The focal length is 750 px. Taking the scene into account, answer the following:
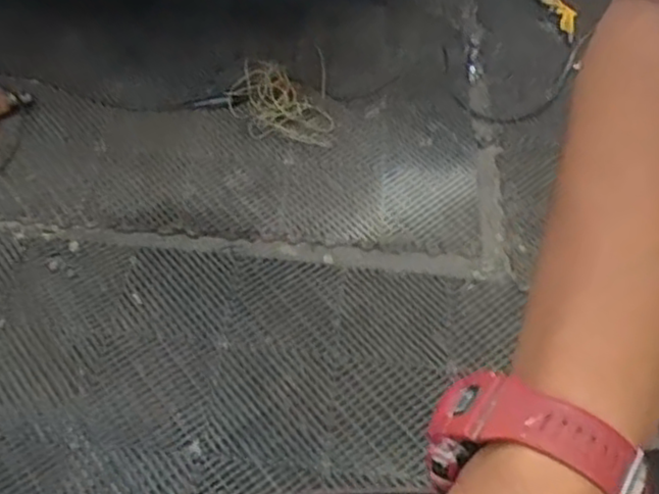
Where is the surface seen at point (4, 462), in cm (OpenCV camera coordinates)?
(-50.7, 33.6, 116.1)

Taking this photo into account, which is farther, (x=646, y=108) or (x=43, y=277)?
(x=43, y=277)

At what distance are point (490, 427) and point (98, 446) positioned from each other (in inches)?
41.32

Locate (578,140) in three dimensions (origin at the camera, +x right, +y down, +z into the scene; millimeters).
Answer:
(106, -45, 320)

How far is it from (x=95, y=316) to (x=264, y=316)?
0.998ft

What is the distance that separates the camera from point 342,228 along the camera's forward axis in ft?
4.93

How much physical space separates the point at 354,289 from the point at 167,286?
351mm

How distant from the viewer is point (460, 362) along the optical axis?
1.34 metres

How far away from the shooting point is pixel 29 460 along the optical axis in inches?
46.07

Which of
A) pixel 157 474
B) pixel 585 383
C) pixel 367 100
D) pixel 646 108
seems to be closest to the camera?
pixel 585 383

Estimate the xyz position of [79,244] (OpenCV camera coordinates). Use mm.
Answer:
(-483, -5, 1439)

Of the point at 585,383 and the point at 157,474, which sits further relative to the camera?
the point at 157,474

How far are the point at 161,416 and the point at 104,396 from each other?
0.352ft

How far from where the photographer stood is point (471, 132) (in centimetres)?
171.9

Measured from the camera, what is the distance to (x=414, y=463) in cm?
121.4

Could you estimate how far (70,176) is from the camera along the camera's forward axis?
1.56m

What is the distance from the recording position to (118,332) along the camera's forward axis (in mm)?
1331

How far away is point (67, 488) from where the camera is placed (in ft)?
3.76

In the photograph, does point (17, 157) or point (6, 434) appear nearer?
point (6, 434)

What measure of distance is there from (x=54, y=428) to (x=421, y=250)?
753mm

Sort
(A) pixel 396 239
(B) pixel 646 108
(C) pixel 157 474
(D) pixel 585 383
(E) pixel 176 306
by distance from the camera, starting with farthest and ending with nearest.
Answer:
(A) pixel 396 239, (E) pixel 176 306, (C) pixel 157 474, (B) pixel 646 108, (D) pixel 585 383

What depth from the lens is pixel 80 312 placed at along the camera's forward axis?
4.433 feet

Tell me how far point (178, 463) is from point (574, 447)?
102.7 centimetres
